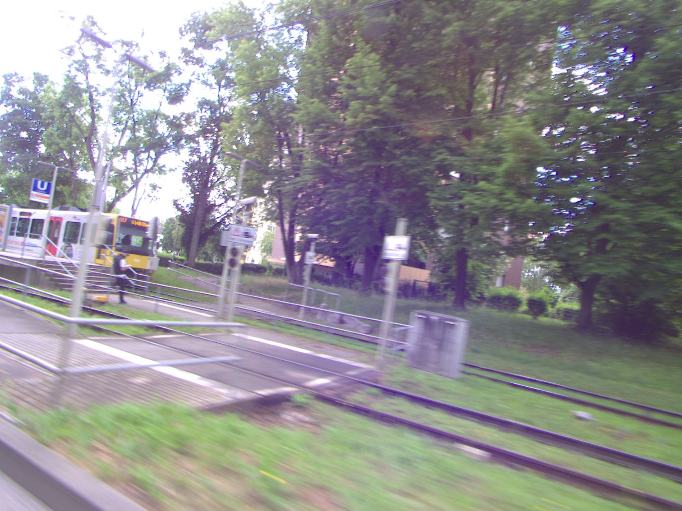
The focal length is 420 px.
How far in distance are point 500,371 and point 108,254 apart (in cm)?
1801

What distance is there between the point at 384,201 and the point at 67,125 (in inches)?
1333

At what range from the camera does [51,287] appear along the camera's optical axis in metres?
15.4

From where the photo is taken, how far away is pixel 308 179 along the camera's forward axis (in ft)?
62.1

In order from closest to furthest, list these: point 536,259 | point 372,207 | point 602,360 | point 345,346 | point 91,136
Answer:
point 345,346
point 602,360
point 536,259
point 372,207
point 91,136

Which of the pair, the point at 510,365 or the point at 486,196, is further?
the point at 486,196

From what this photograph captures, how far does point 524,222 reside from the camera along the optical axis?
14707mm

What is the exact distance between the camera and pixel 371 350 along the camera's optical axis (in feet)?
37.9

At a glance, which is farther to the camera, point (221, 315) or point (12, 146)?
point (12, 146)

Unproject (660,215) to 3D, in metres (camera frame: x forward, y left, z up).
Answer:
(12.83, -9.53, 1.13)

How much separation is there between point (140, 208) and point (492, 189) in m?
25.8

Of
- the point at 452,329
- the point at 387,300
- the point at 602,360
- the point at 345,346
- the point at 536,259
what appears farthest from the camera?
the point at 387,300

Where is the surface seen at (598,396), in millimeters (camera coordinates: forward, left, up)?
(10199, -6214, -3286)

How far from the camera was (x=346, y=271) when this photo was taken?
3280 cm

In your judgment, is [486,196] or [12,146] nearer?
[486,196]

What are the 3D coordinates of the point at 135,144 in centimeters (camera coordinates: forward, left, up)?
(3299, 1619, 844)

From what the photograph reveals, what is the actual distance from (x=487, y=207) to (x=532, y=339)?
5262mm

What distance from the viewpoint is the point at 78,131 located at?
3705cm

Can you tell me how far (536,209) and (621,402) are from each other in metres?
5.92

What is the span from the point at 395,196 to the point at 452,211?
2.42 m

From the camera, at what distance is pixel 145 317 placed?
39.5 feet

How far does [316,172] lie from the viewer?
18.5m

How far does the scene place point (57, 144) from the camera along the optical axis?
34068 mm
